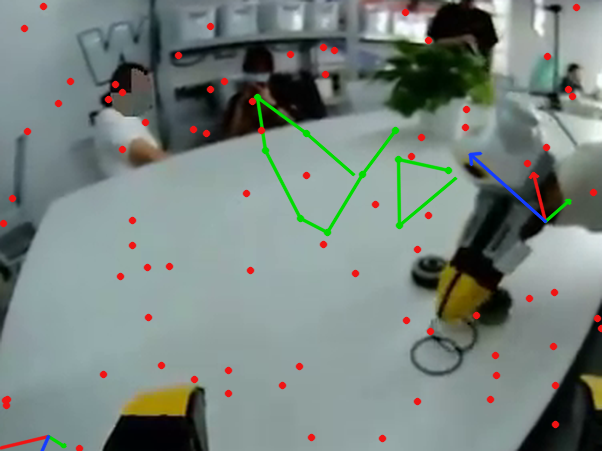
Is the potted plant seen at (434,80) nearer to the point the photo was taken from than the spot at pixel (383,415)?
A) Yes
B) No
B)

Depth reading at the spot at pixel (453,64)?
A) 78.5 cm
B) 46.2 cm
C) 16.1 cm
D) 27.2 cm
A)

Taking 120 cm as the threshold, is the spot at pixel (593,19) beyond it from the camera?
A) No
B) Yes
B)

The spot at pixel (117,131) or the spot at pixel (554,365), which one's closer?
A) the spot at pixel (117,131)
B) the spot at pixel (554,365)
B)

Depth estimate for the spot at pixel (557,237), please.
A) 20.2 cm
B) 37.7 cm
B)

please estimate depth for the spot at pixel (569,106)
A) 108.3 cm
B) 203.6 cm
B)

